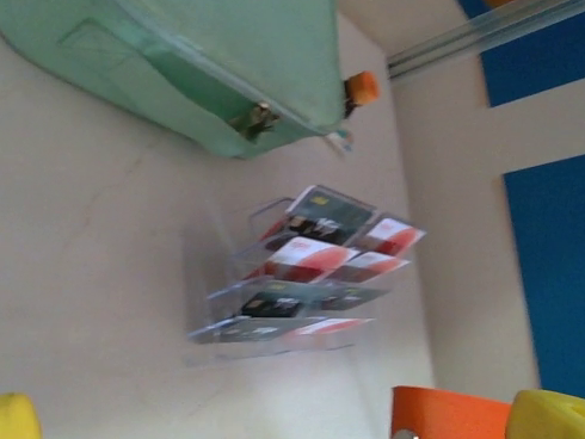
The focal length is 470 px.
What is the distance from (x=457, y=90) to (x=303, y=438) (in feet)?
2.064

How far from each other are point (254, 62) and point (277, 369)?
0.252 m

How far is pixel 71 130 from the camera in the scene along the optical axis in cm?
28.8

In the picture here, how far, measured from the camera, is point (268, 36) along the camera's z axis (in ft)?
1.110

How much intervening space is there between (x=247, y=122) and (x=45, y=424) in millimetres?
226

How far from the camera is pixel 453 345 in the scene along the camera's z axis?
2.479 feet

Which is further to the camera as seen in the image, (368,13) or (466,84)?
(466,84)

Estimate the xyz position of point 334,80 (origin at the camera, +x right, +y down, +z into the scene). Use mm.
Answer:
(35, -118, 407)

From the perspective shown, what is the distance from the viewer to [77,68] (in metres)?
0.276

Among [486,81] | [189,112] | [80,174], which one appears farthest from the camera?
[486,81]

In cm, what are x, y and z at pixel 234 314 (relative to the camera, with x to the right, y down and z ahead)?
(-3.9, 6.4, 31.4)

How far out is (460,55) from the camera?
0.806 metres

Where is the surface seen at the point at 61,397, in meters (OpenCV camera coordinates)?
(-0.128, 0.099, 0.247)

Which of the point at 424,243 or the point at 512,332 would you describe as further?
the point at 424,243

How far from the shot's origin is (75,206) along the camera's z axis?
0.917 feet

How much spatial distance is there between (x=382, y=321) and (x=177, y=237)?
34.0 centimetres

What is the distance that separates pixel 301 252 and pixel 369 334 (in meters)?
0.275

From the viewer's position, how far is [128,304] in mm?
296

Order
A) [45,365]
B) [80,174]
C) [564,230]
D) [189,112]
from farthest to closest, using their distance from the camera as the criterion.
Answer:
[564,230] → [189,112] → [80,174] → [45,365]

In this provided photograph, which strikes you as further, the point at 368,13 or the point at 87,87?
the point at 368,13

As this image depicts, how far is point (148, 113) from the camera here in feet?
1.033

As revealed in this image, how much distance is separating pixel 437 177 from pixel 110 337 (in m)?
0.649

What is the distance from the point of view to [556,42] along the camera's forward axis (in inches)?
28.99
